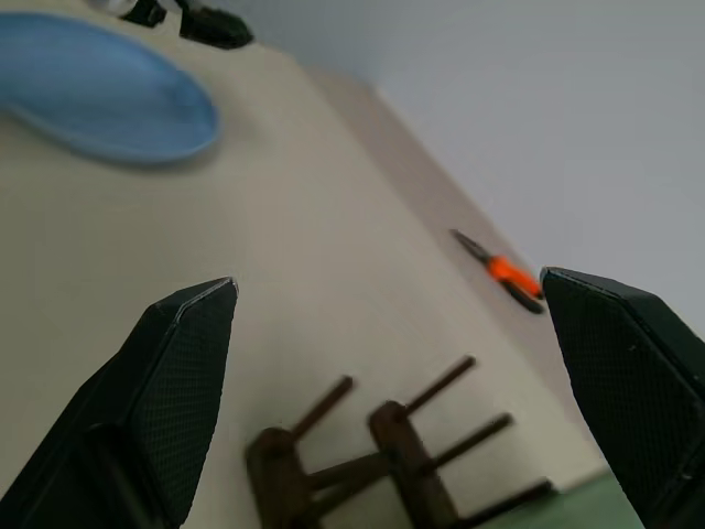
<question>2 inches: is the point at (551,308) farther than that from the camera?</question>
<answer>Yes</answer>
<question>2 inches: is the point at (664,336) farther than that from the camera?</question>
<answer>Yes</answer>
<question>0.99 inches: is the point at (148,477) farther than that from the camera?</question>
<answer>Yes</answer>
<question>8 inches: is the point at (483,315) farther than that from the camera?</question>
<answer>Yes</answer>
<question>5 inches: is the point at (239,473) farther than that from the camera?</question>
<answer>Yes</answer>
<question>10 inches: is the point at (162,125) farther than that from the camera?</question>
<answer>Yes</answer>
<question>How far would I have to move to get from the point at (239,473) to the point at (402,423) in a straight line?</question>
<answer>4.6 inches</answer>
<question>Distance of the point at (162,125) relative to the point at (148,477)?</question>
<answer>15.3 inches</answer>
